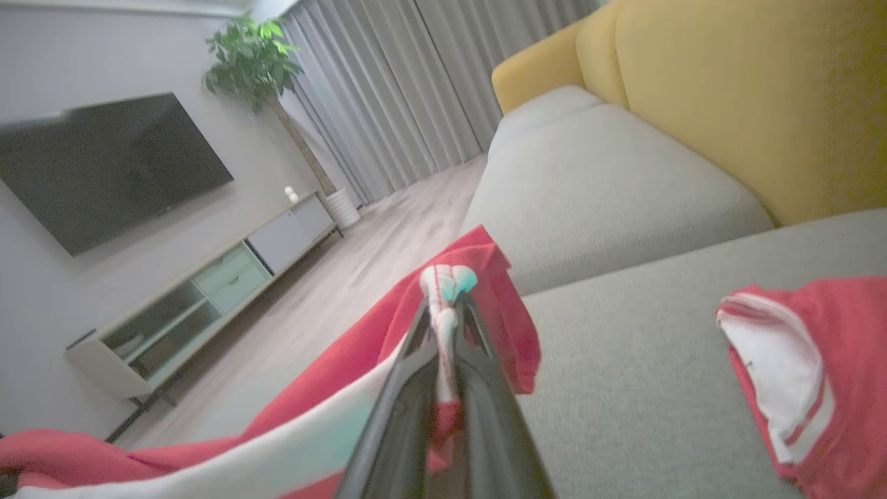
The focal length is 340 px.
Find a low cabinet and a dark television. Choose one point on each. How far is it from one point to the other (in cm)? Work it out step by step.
Low cabinet: pixel (195, 305), depth ≈ 192.1 cm
Dark television: pixel (104, 166), depth ≈ 184.6 cm
Offset across the image ≈ 93.7 cm
Depth offset = 192.1 − 184.6 = 7.5 cm
Straight-line distance = √(offset across the image² + depth offset²) = √(93.7² + 7.5²) = 94.0 cm
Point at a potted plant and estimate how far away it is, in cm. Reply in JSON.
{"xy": [252, 55], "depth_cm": 265.0}
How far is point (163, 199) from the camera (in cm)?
209.1
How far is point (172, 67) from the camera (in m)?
2.400
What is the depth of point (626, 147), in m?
0.778
